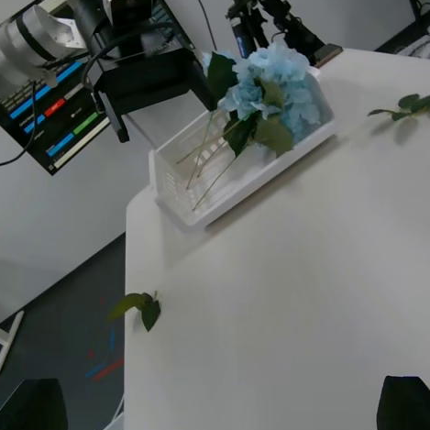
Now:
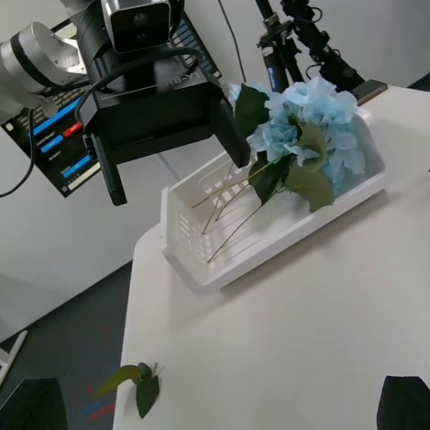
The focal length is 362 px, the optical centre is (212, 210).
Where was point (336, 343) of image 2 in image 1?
[296, 251]
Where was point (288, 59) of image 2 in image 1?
[255, 28]
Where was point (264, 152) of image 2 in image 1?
[235, 111]
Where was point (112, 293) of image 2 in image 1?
[104, 268]
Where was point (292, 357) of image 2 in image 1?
[263, 267]
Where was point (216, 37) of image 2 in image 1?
[187, 9]
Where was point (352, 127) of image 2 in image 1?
[306, 84]
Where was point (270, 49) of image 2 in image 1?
[238, 19]
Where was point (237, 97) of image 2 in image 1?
[208, 64]
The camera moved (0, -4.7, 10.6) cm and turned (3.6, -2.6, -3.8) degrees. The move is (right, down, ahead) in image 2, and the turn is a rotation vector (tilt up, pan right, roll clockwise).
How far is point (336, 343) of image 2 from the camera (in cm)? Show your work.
Match in image 1: (296, 251)
Lens distortion: small
With the camera's turn undone = (296, 251) rotated by (-3.6, 2.6, 3.8) degrees = (311, 281)
Parallax in y = 281 - 343 = -62 px
Pixels from centre = 281 - 210 = 71 px
Depth = (focal length * move down - pixels from centre * move ahead) / parallax = (362 * (-4.7) - 71 * 10.6) / (-62) = (-1701.4 - 752.6) / (-62) = -2454 / (-62) = 39.6 cm
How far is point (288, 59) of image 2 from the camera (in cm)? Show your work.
Match in image 1: (255, 28)
Lens distortion: small
With the camera's turn undone = (255, 28) rotated by (-3.6, 2.6, 3.8) degrees = (281, 58)
Parallax in x = 281 - 288 = -7 px, too small to triangulate
Estimated depth: about 100.9 cm
